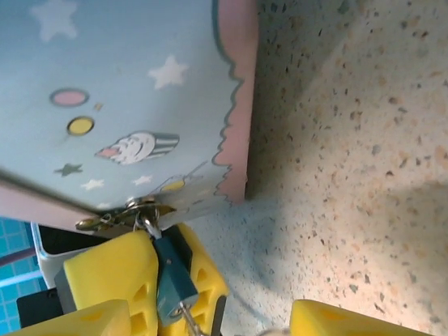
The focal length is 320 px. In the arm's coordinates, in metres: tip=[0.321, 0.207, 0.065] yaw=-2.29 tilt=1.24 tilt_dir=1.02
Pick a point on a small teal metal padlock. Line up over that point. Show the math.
Small teal metal padlock: at (172, 285)
Going straight down, the gripper lands at: (368, 265)
Gap right in the image ≈ -0.017 m
Gap up in the image ≈ -0.003 m
Image right, in the arm's axes = (cos(yaw), sin(yaw)) = (cos(-2.29), sin(-2.29)) = (-0.659, -0.752)
Image up, in the arm's axes = (-sin(yaw), cos(yaw)) = (0.752, -0.659)
Move = gap right × image right + gap up × image up = -0.017 × (-0.659, -0.752) + (-0.003) × (0.752, -0.659) = (0.009, 0.015) m
Target = tip + move = (0.321, 0.207) + (0.009, 0.015) = (0.330, 0.222) m
Distance to move = √(0.009² + 0.015²) = 0.017 m
Lined up to begin with (within 0.02 m)? 0.017 < 0.02, so yes
